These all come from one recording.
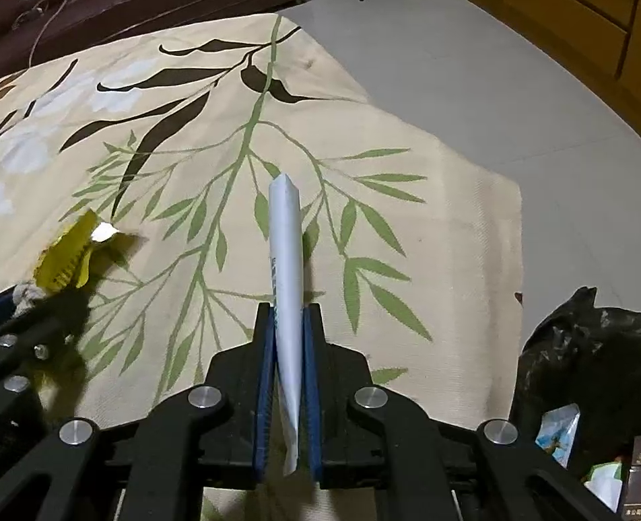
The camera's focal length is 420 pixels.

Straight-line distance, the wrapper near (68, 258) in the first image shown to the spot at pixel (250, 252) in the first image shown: 7.9cm.
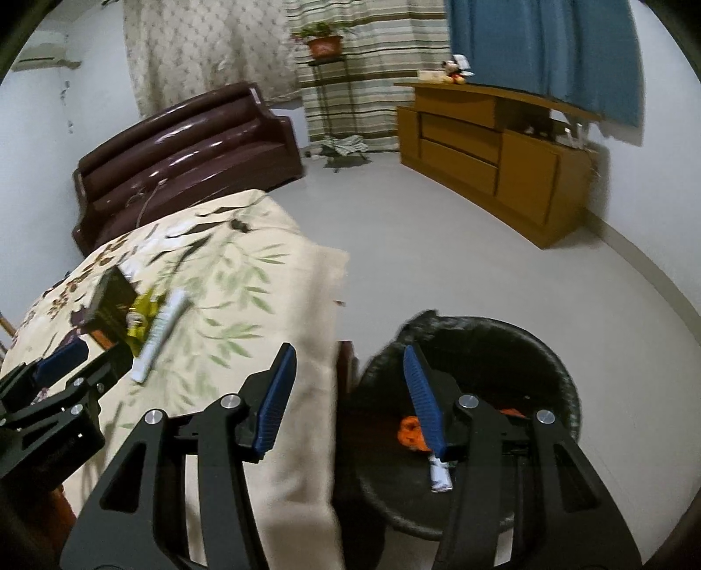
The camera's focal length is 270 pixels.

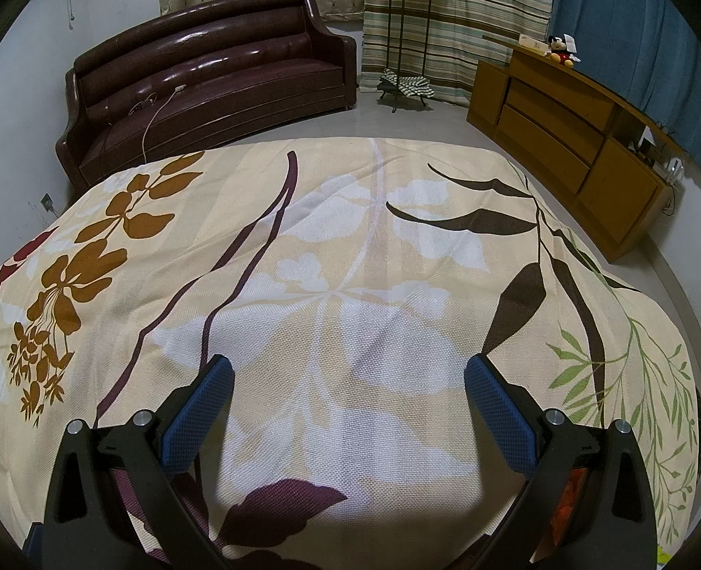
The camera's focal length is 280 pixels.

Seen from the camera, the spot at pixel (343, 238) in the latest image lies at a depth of 16.9cm.
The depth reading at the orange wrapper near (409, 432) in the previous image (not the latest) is 27.9cm.
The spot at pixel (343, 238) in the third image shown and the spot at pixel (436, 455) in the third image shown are 12.7cm apart.
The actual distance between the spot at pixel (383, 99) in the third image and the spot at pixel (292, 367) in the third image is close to 228.0cm.
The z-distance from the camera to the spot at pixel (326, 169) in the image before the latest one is 215.2cm.
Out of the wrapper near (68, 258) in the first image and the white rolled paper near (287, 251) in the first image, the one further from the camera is the wrapper.
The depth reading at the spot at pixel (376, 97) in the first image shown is 122.7cm.
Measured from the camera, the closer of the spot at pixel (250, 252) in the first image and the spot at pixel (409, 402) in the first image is the spot at pixel (409, 402) in the first image.
